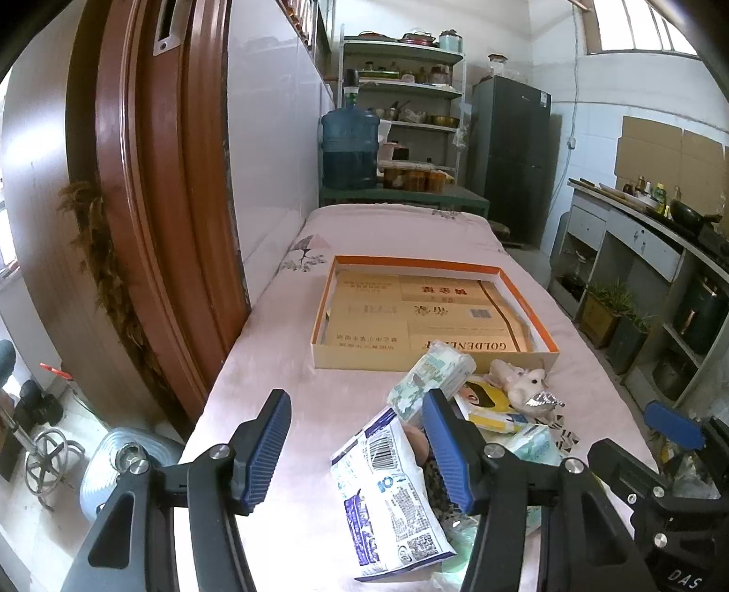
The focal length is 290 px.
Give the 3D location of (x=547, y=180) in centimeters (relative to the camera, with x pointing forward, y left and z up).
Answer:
(202.3, -161.2, 105.7)

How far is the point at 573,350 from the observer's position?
0.339m

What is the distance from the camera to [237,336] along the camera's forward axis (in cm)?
35.6

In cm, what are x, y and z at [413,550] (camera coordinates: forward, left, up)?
(11.1, -2.9, -14.0)

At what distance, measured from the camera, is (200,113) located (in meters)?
0.215

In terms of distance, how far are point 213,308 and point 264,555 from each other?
267 millimetres

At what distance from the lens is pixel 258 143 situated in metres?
0.396

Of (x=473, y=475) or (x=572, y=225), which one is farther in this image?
(x=572, y=225)

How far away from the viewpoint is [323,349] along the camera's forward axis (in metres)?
0.287

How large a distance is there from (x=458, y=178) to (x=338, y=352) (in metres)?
2.445

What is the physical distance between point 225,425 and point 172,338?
15.6 cm

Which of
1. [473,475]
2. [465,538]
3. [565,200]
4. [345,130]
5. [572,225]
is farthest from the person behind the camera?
[565,200]

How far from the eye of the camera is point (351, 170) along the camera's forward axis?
4.094 feet

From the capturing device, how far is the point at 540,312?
0.425 meters

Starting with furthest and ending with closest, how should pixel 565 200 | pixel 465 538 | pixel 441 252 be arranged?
1. pixel 565 200
2. pixel 441 252
3. pixel 465 538

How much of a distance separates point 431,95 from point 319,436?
2.645 metres

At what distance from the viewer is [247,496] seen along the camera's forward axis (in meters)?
0.057

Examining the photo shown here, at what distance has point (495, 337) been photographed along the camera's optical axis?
0.351 m

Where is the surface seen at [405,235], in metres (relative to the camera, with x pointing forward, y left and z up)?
(0.686, -0.101, 0.147)

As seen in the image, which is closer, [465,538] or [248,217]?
[465,538]

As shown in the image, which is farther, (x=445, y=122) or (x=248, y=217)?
(x=445, y=122)

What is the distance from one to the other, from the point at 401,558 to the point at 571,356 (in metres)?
0.357

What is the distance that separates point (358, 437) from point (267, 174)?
0.448m
